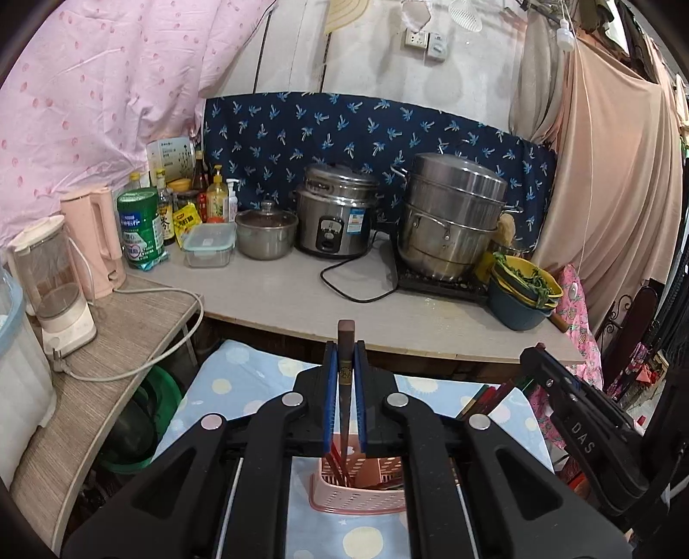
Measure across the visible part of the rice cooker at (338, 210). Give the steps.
Actual size ≈ 23.0 cm
Edges: (297, 206), (375, 214)
Size in the image = √((375 - 297)² + (214 - 206)²) = 78 px
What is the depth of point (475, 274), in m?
0.762
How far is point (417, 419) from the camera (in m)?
0.067
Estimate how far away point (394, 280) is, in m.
0.749
